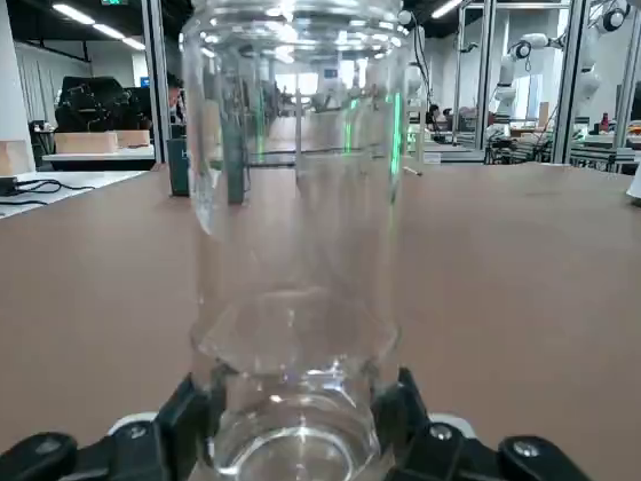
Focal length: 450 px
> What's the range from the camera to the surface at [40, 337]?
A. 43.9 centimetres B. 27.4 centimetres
B
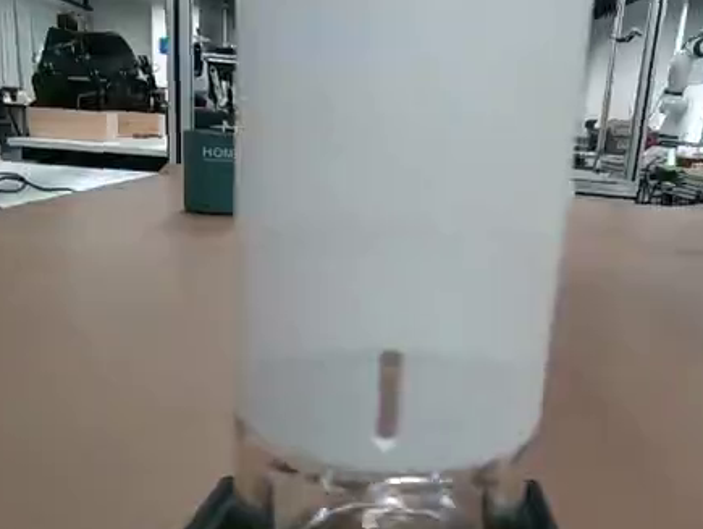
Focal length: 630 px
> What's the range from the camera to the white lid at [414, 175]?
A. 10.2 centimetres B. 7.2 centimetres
A
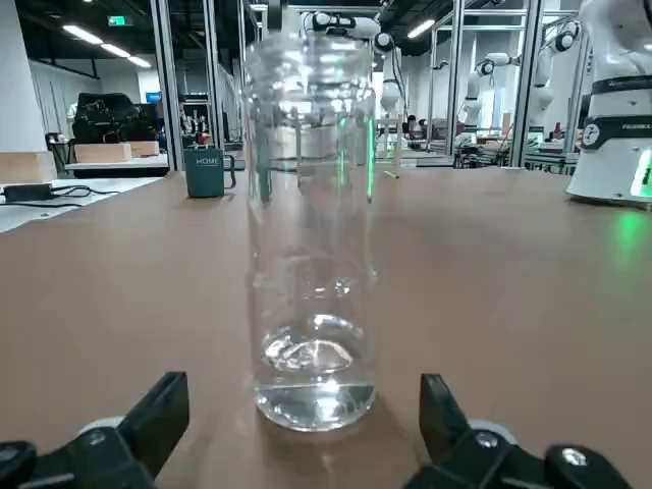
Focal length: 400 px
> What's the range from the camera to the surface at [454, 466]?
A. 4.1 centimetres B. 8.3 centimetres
B
